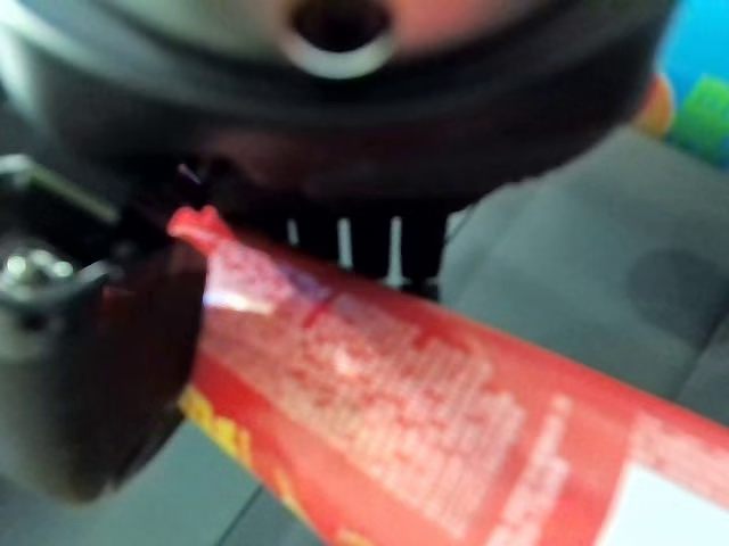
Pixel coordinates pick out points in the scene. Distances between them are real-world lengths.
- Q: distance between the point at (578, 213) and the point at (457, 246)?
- 4.4 inches
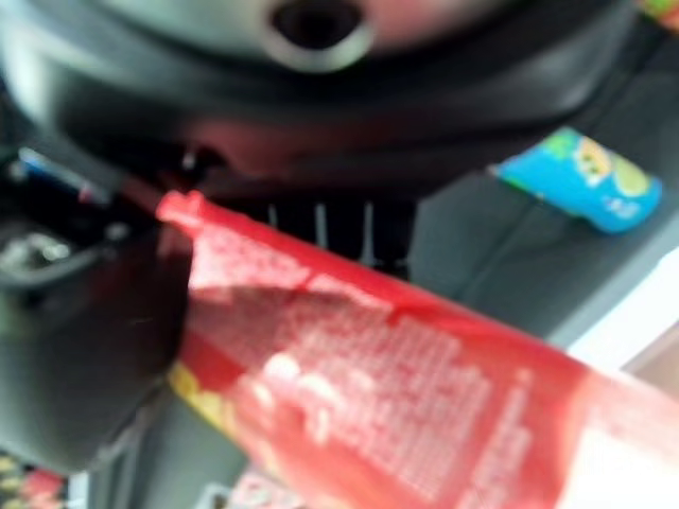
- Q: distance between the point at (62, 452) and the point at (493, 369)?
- 4.1 inches
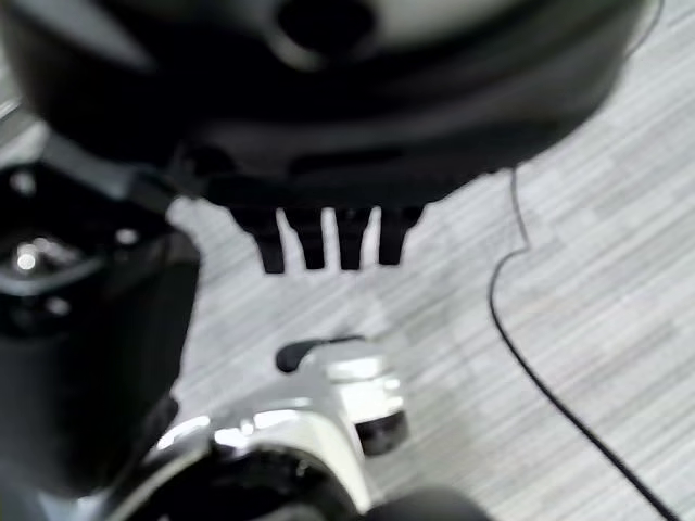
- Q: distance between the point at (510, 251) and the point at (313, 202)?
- 24.6 inches
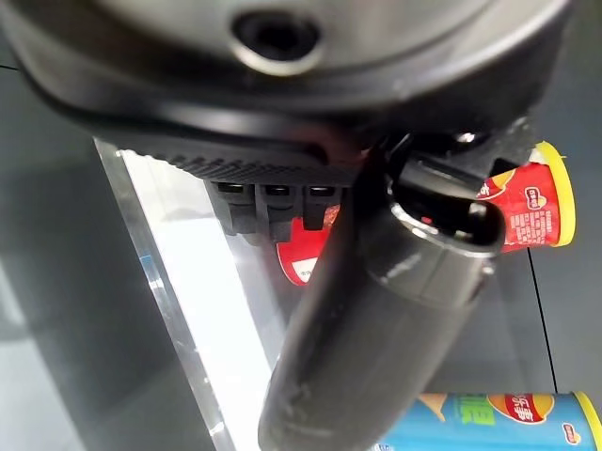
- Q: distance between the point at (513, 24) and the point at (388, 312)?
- 2.4 inches
